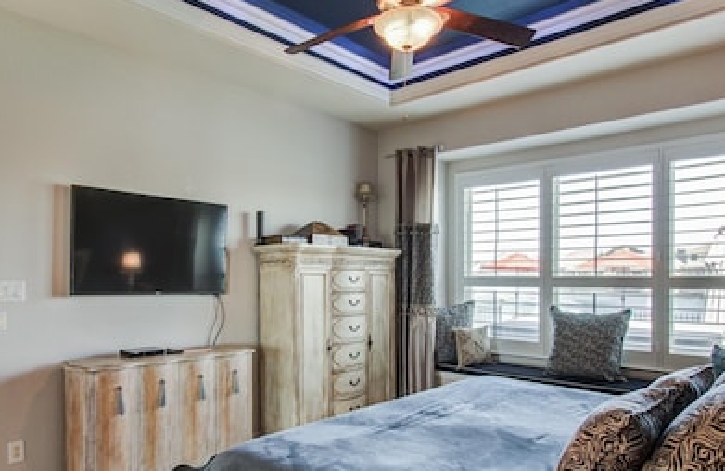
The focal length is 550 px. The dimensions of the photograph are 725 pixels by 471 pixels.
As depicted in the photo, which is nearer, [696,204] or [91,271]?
[91,271]

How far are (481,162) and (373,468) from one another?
147 inches

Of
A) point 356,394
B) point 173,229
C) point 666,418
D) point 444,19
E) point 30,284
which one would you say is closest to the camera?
point 666,418

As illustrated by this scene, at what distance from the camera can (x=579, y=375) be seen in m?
3.95

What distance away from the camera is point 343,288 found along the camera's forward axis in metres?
4.18

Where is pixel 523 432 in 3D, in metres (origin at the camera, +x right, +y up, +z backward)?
(0.58, -0.72, -2.00)

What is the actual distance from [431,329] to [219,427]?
6.43ft

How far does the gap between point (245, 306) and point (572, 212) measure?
2623 mm

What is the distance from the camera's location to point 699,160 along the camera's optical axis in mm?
3961

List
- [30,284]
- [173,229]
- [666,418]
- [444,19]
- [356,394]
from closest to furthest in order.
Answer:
[666,418]
[444,19]
[30,284]
[173,229]
[356,394]

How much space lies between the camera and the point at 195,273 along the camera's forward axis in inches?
141

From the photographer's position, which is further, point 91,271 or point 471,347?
point 471,347

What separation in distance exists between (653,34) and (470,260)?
7.24 ft

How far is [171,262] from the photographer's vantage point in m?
3.45

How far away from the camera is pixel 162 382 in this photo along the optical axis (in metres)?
3.01

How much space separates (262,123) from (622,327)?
3.00 metres

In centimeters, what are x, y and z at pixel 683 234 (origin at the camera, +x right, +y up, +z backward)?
(219, -1, -397)

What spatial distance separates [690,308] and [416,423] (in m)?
2.73

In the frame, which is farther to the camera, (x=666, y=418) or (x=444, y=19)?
(x=444, y=19)

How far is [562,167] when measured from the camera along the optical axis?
4.51 m

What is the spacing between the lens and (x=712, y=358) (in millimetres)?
3351

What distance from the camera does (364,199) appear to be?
4999 millimetres

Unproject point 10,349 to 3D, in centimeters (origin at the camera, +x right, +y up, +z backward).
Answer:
(-189, -61, -276)
